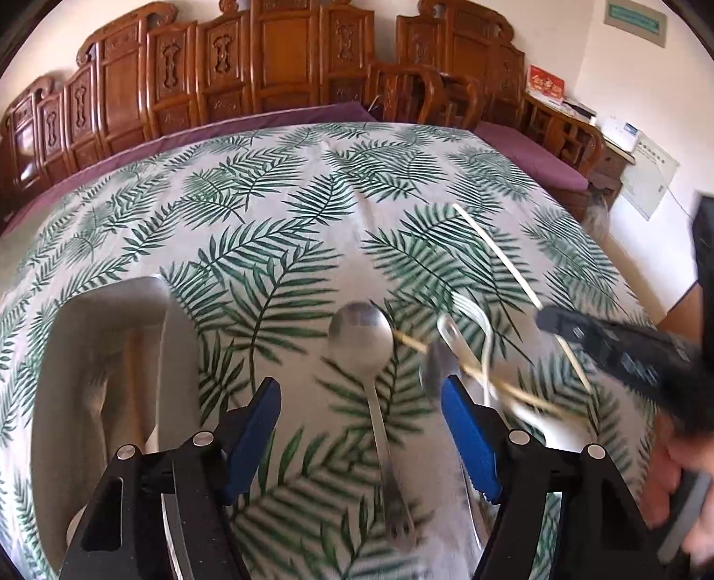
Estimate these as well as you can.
From the viewpoint of this photo, the spot at (587, 329) is 12 cm away.
From the lens, the metal spoon @ (362, 335) is about 20 cm away.
Measured point to point, the spot at (520, 175) and the metal spoon @ (362, 335) are 45 cm apart.
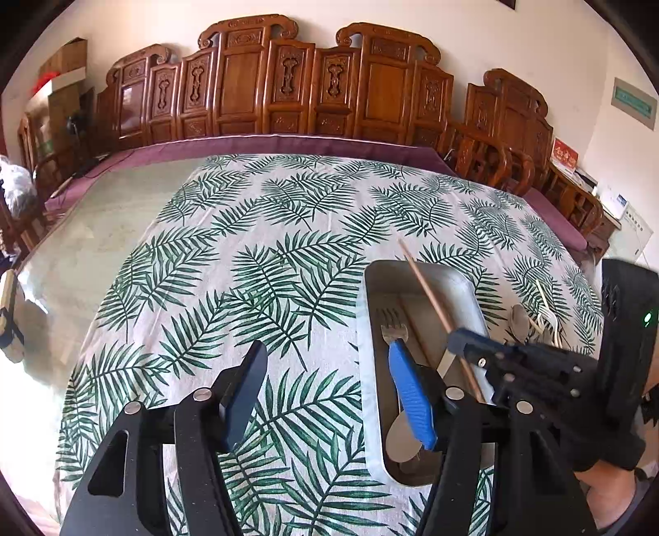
From the viewpoint of this photo, the metal fork @ (393, 326) is 25 cm away.
From the lens, the spoon bowl @ (402, 439) is about 16 cm away.
Measured point to point, the leaf-print cloth @ (247, 248) and the spoon bowl @ (402, 439) are 29 cm apart.
